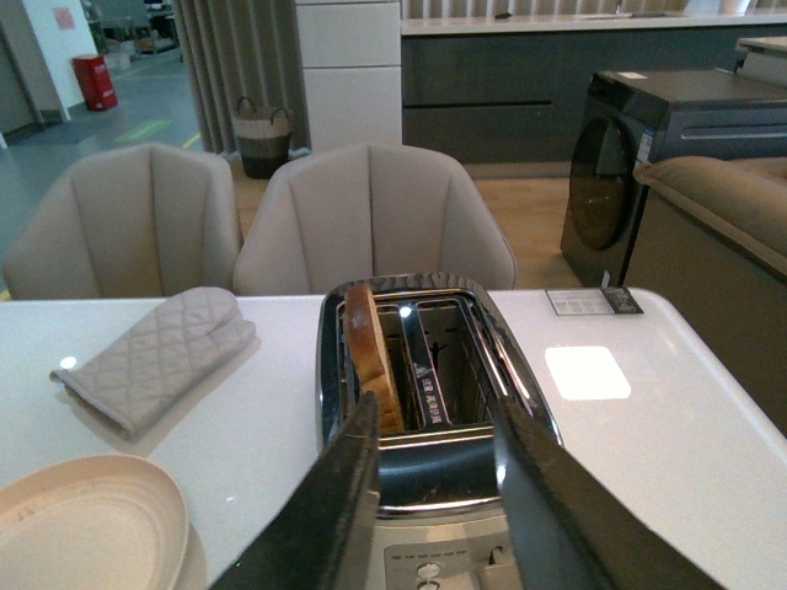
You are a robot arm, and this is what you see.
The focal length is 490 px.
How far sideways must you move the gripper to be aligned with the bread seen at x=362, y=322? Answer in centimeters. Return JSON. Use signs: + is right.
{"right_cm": -3.0}
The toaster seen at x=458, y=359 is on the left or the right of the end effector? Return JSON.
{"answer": "right"}
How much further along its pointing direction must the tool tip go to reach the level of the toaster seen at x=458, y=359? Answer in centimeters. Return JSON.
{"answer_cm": 29.3}
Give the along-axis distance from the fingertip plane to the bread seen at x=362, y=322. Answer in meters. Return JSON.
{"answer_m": 0.208}
